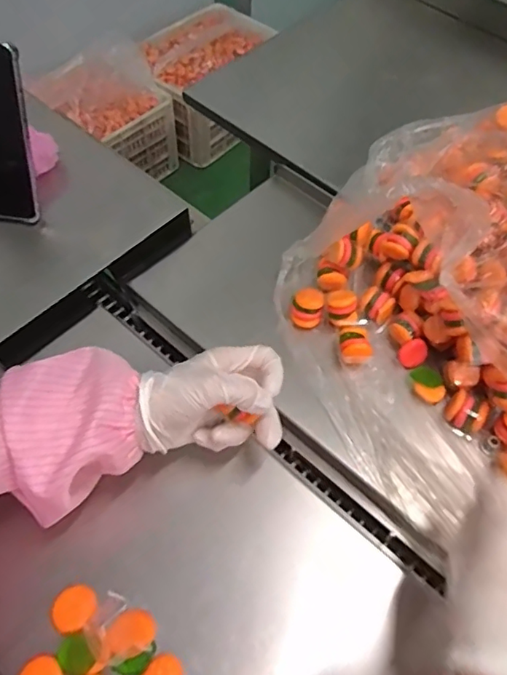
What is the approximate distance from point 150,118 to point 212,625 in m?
1.36

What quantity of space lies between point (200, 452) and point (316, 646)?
0.17 meters

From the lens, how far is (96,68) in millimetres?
1385

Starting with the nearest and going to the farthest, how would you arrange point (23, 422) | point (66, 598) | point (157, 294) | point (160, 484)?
1. point (23, 422)
2. point (66, 598)
3. point (160, 484)
4. point (157, 294)

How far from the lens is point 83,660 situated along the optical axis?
1.268 ft

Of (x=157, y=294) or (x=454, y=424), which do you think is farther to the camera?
(x=157, y=294)

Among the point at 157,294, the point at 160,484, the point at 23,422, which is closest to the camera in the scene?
the point at 23,422

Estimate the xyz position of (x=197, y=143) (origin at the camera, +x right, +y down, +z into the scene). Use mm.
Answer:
(-178, -640, 1686)

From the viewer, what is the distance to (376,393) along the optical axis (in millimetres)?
480

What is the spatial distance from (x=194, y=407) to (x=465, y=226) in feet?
0.91

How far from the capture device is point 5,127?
19.26 inches

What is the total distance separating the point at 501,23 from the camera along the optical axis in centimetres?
82.1

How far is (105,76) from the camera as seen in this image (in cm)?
141.4

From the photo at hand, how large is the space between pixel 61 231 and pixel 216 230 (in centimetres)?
15.6

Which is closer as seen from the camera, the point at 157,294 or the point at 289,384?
the point at 289,384

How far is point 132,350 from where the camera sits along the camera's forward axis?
0.59 m

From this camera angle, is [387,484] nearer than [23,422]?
No

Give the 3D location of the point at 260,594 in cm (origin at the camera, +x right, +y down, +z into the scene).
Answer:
(0.8, 19.9, 44.4)

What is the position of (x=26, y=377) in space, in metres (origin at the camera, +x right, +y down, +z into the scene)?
(-0.150, 0.024, 0.375)

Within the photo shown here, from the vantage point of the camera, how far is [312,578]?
1.458 ft

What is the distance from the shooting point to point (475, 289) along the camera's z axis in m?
0.44

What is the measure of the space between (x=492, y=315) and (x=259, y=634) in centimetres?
30.9

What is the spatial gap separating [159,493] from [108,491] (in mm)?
40
